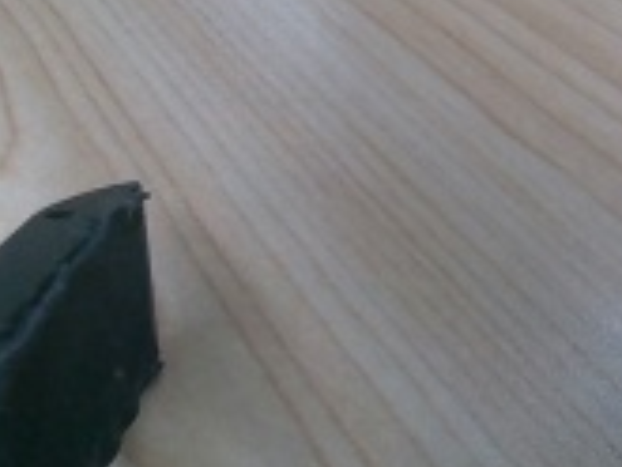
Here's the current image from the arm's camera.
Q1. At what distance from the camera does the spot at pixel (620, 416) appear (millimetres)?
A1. Looks like 97 millimetres.

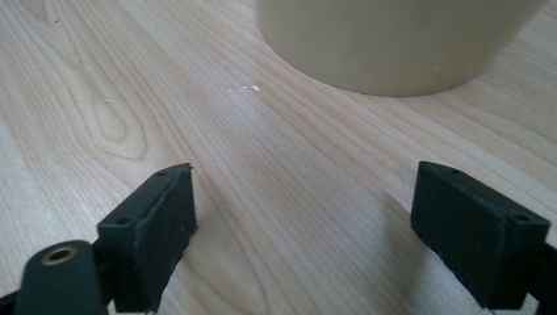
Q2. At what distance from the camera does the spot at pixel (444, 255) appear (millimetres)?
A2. Looks like 73 millimetres.

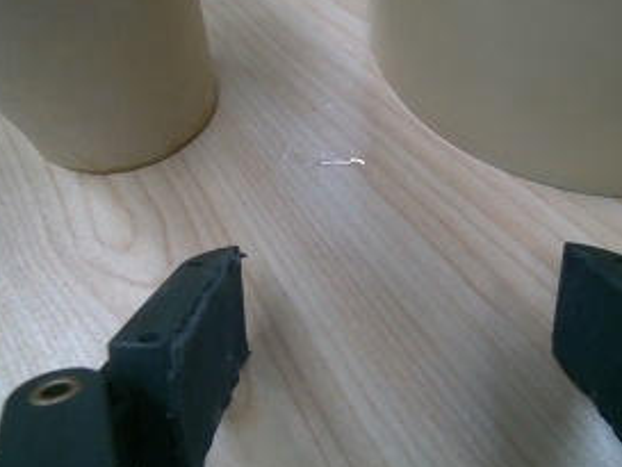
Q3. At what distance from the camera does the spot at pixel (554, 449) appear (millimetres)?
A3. Looks like 90 millimetres.

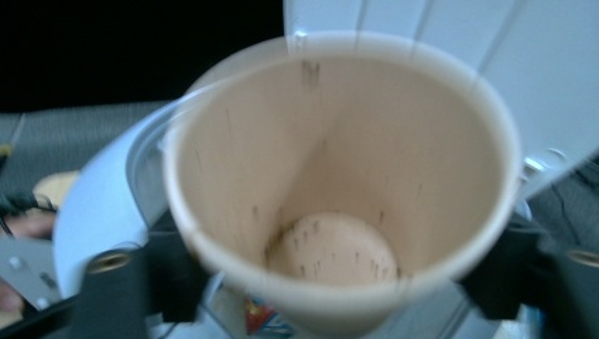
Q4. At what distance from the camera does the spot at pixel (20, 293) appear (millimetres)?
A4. Looks like 238 millimetres.

